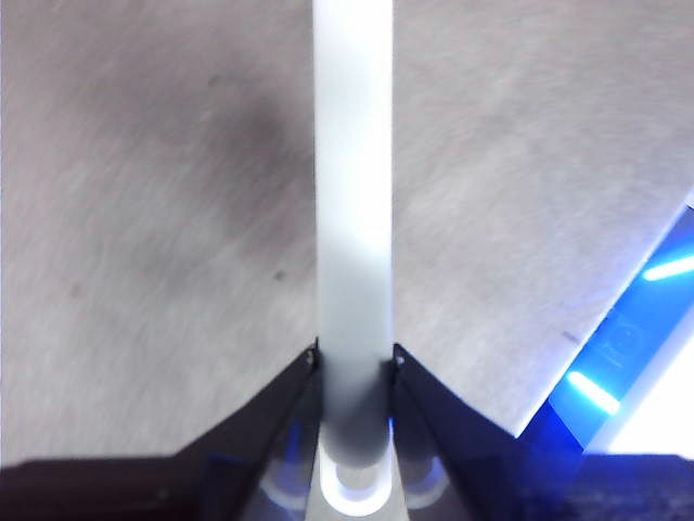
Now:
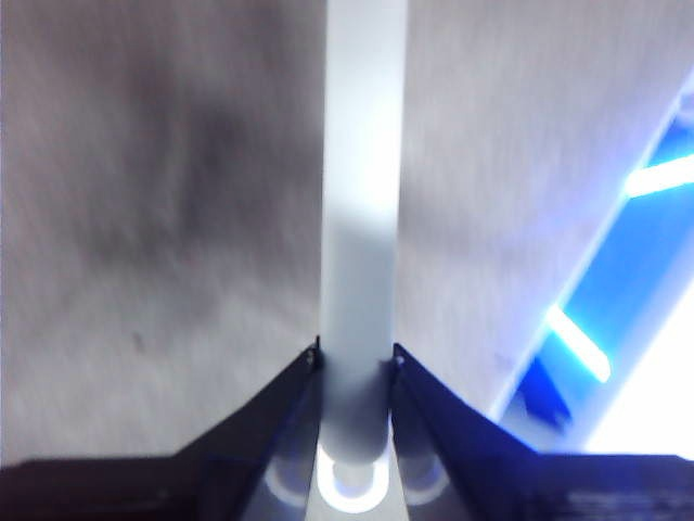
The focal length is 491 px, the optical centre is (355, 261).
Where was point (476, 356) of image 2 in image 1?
[547, 323]
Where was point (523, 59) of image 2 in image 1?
[610, 102]
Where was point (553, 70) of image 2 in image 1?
[632, 113]
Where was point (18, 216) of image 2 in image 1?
[206, 164]
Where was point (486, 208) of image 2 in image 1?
[569, 207]
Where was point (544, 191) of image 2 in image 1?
[617, 200]
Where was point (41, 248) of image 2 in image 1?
[218, 190]
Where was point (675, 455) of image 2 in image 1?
on the gripper
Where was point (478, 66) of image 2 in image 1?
[575, 103]
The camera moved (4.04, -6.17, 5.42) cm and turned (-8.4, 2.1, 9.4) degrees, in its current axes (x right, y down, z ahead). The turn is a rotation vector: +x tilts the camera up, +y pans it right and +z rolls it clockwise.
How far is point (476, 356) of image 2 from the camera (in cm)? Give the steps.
In image 1: (547, 323)
Lens distortion: small
Corrected for the turn = (547, 323) rotated by (8.4, -2.1, -9.4) degrees = (528, 221)
Disparity in y = 221 − 356 = -135 px
Pixels from centre = 221 − 261 = -40 px
Depth = (focal length × move down − pixels from centre × move ahead) / disparity = (491 × (-6.17) − (-40) × 5.42) / (-135) = (-3029.47 − (-216.8)) / (-135) = -2812.67 / (-135) = 20.8 cm
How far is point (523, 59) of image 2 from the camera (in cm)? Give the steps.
In image 1: (610, 102)
Lens distortion: small
Corrected for the turn = (610, 102) rotated by (8.4, -2.1, -9.4) degrees = (567, -19)
Disparity in y = -19 − 59 = -78 px
Pixels from centre = -19 − 261 = -280 px
Depth = (focal length × move down − pixels from centre × move ahead) / disparity = (491 × (-6.17) − (-280) × 5.42) / (-78) = (-3029.47 − (-1517.6)) / (-78) = -1511.87 / (-78) = 19.4 cm
